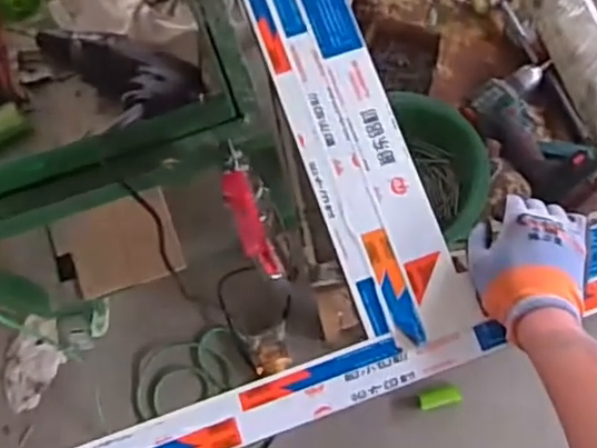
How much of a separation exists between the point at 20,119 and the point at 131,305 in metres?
0.64

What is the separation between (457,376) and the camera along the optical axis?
55.21 inches

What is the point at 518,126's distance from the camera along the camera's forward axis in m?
0.91

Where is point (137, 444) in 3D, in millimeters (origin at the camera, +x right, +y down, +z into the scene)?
(-136, 191, 602)

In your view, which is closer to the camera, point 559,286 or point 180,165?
point 559,286

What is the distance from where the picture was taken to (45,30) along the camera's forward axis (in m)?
0.98

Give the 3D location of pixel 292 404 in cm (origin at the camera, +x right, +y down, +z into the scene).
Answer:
(-0.2, 16.0, 59.9)

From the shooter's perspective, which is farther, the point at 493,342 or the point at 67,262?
the point at 67,262

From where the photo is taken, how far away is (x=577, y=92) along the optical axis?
741 mm

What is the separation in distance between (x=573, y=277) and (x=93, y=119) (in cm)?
66.9

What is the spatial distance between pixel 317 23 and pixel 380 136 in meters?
0.14

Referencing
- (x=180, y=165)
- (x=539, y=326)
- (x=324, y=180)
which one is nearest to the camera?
(x=539, y=326)

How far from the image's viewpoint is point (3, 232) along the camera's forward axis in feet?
3.09

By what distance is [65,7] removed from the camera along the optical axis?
3.271 feet

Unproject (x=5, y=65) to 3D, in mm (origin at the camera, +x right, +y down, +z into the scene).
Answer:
(-369, -202, 946)

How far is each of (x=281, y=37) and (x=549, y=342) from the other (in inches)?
15.62

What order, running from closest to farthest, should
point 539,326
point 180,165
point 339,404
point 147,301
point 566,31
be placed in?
point 539,326 → point 339,404 → point 566,31 → point 180,165 → point 147,301

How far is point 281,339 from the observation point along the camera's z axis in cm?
149.3

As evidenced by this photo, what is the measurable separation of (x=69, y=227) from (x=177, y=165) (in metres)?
0.62

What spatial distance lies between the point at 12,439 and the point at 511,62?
1262 mm

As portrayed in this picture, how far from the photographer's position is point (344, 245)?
2.089 feet

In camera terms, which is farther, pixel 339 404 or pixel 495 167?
pixel 495 167

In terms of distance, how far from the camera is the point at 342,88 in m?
0.68
